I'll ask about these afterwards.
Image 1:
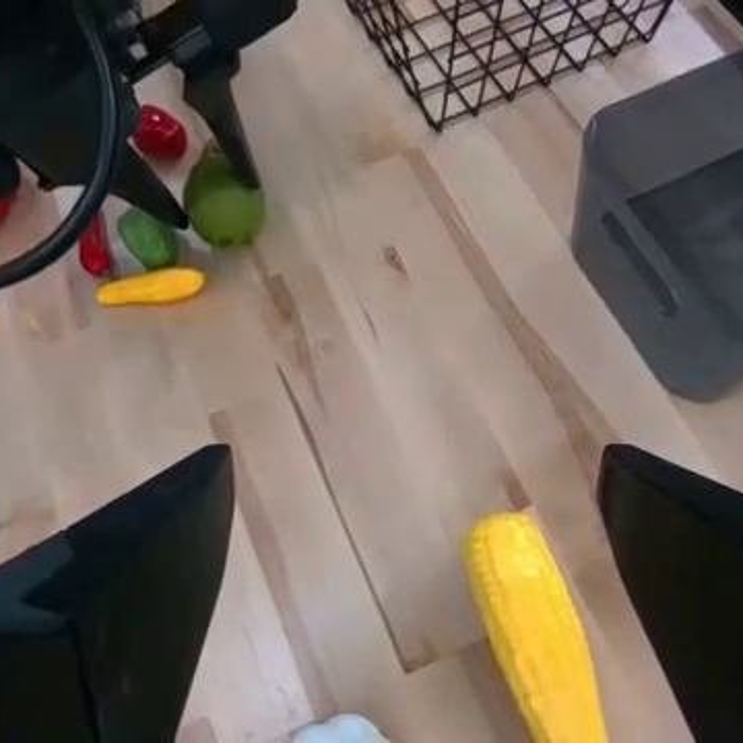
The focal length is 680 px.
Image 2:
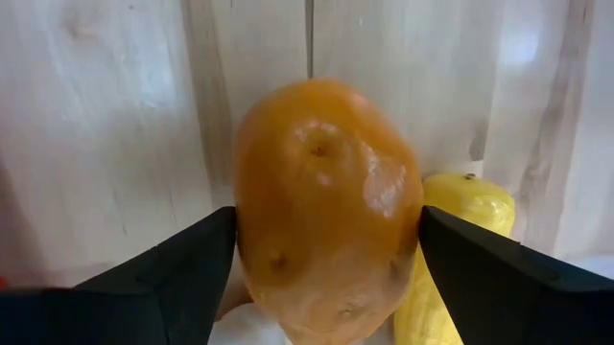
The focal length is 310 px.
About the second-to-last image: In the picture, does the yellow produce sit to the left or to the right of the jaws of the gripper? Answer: right
